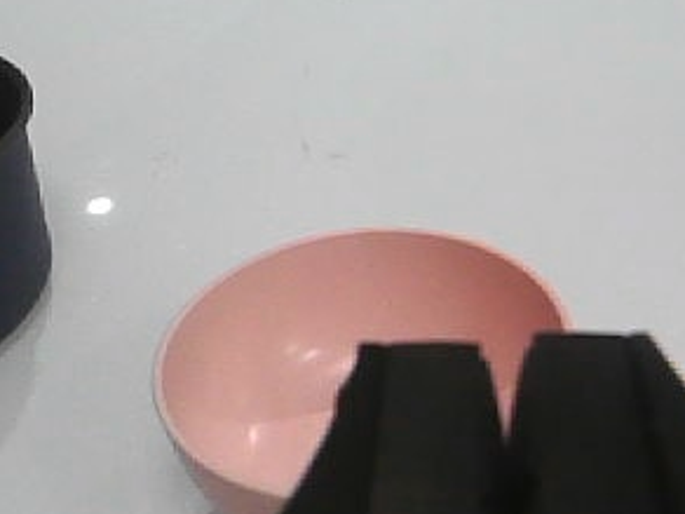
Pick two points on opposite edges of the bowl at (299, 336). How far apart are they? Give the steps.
True size ≈ 13.0 cm
Edges: (170, 434), (532, 272)
Size in the image = √((532 − 170)² + (434 − 272)²) = 397 px
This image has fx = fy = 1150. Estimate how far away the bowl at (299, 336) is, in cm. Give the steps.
Depth = focal length × true size / size in the image = 1150 × 13.0 / 397 = 37.7 cm
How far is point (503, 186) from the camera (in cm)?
56.5
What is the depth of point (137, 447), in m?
0.412
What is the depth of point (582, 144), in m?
0.601
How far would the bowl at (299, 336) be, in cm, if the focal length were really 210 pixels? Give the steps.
Depth = focal length × true size / size in the image = 210 × 13.0 / 397 = 6.9 cm
